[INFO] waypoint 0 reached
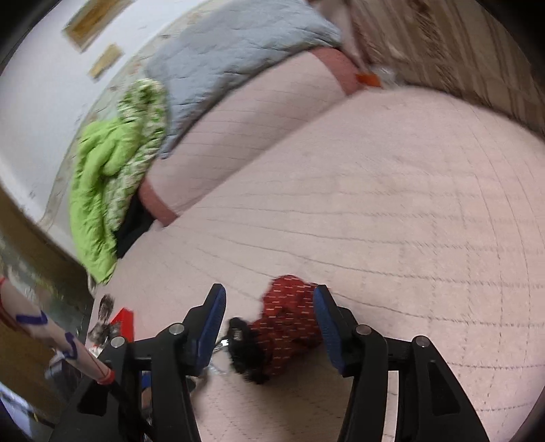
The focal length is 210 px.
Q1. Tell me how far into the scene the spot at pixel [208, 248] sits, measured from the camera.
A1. 36.9 cm.

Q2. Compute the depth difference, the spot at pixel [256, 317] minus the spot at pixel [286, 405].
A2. 8.7 cm.

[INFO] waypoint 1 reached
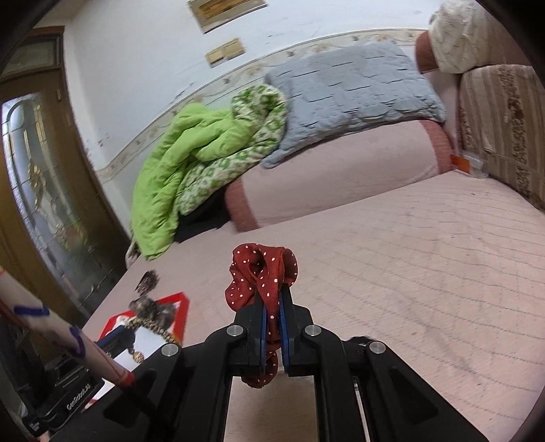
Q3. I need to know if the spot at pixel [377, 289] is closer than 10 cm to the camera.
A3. Nope.

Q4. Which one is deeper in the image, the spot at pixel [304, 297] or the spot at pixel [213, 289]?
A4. The spot at pixel [213, 289].

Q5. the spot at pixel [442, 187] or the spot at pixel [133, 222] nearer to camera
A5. The spot at pixel [442, 187].

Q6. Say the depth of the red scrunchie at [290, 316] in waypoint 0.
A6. 16.8 cm.

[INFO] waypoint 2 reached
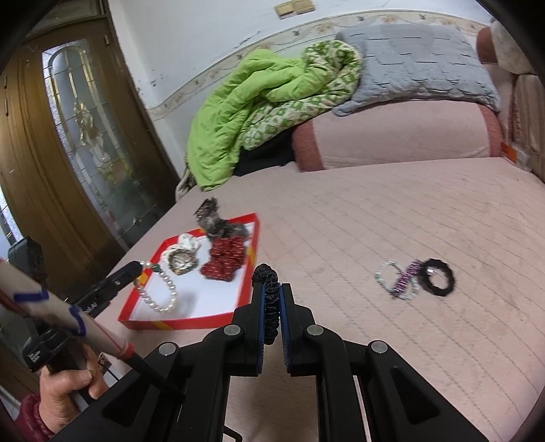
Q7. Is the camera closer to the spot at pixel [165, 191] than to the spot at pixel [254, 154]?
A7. Nope.

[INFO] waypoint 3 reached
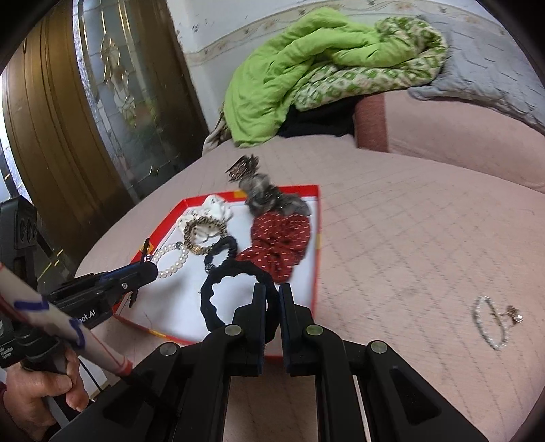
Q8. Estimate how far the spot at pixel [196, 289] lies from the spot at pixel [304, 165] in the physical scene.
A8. 36.2 cm.

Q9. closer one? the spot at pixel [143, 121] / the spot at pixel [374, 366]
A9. The spot at pixel [374, 366].

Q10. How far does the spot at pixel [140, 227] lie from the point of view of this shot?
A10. 41.7 cm.

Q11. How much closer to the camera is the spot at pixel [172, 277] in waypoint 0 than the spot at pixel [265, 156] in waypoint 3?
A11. 17.2 cm.

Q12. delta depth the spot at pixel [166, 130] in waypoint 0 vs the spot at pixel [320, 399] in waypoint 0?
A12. 38.0 cm.

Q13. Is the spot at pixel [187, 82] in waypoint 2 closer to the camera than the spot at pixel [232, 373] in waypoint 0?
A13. Nope.

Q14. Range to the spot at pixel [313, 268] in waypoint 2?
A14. 31.1 cm.

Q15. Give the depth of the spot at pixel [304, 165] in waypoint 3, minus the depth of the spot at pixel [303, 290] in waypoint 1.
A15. 12.3 cm.

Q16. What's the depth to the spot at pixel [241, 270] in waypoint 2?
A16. 34.8 cm.

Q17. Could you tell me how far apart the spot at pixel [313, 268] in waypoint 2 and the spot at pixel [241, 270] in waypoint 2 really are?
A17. 12.0 cm.

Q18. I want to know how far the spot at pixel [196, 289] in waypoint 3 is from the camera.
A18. 23.6 cm.

